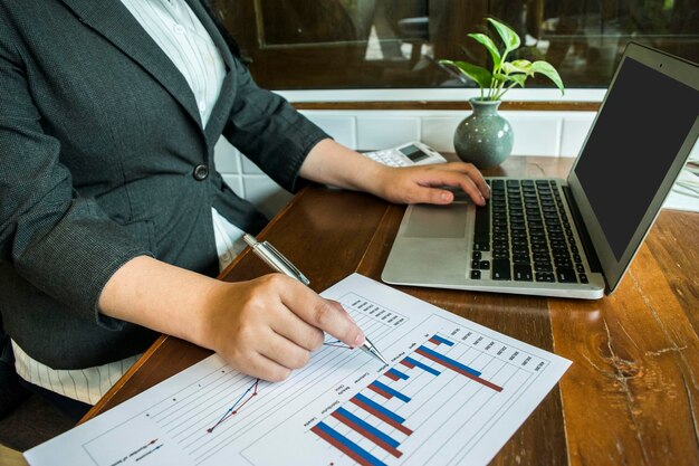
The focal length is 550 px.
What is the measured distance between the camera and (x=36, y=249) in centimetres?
55

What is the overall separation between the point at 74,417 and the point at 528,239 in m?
0.65

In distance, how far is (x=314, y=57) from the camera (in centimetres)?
127

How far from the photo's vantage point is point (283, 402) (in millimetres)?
467

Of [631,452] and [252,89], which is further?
[252,89]

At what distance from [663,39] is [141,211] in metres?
1.05

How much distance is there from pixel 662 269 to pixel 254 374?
1.61 feet

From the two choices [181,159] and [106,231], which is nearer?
[106,231]

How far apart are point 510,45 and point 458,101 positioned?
27 cm

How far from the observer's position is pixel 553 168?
1.02 m

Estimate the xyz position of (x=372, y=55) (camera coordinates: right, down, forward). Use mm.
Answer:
(52, -403, 1247)

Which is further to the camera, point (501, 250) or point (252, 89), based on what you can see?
point (252, 89)

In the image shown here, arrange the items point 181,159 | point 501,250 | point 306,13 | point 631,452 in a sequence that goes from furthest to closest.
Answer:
1. point 306,13
2. point 181,159
3. point 501,250
4. point 631,452

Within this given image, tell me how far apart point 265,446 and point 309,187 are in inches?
23.6

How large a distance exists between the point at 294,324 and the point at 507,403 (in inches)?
7.5

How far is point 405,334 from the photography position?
54 cm

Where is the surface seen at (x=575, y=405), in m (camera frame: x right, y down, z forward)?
(0.18, 0.14, 0.45)

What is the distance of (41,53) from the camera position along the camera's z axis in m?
0.62

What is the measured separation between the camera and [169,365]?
1.72 ft

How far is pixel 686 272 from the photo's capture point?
64cm

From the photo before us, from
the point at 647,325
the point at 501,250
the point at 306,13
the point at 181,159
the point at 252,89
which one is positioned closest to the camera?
the point at 647,325

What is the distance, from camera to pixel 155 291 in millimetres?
545

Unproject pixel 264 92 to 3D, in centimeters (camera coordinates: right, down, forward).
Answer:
(-16, -26, 101)
